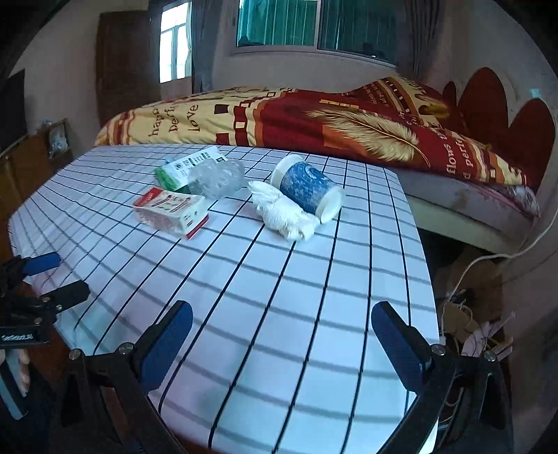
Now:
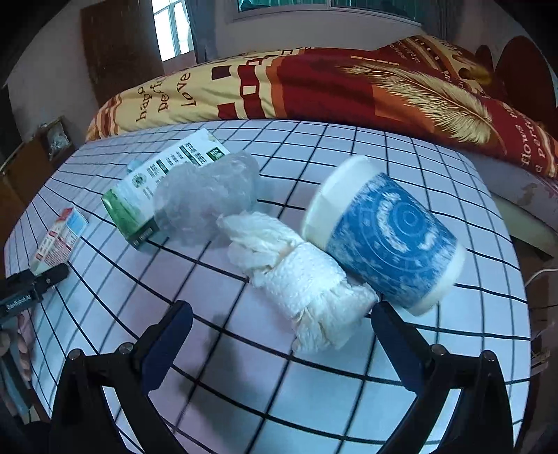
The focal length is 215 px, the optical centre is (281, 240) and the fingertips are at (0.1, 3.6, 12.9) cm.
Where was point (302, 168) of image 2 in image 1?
[269, 174]
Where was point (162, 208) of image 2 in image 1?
[194, 180]
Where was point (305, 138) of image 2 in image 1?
[273, 159]
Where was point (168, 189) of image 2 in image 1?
[197, 172]
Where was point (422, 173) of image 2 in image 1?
[345, 178]
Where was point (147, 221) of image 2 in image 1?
[183, 186]
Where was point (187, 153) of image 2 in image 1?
[205, 158]
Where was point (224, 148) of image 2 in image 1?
[225, 158]
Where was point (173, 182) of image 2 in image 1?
[201, 169]
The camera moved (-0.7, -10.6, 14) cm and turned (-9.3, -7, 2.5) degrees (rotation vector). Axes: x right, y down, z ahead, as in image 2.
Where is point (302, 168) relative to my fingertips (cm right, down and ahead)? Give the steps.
Match in image 1: (269, 174)
Lens distortion: small
Corrected for the turn = (269, 174) rotated by (9.3, 7, -2.5) degrees = (292, 133)
Shift in y = 133 - 168 = -35 px
Pixels from centre = 133 - 240 = -107 px
Depth = (focal length × move down - pixels from centre × move ahead) / shift = (215 × (-10.6) - (-107) × 14) / (-35) = (-2279 - (-1498)) / (-35) = -781 / (-35) = 22.3 cm
Right of the camera ≈ 2.3 cm
Down from the camera ≈ -7.9 cm
Offset = (right, down, depth) - fingertips = (2.3, -7.9, 22.3) - (0.1, 3.6, 12.9) = (2.2, -11.5, 9.4) cm
Would closing now pinch that exact spot? no
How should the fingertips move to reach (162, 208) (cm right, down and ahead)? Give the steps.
Match in image 1: (194, 180)
Lens distortion: too large to triangulate
Depth by eye ≈ 14.6 cm
Right of the camera ≈ -9.1 cm
Down from the camera ≈ -2.5 cm
Offset = (right, down, depth) - fingertips = (-9.1, -2.5, 14.6) - (0.1, 3.6, 12.9) = (-9.2, -6.1, 1.7) cm
Would closing now pinch that exact spot? no
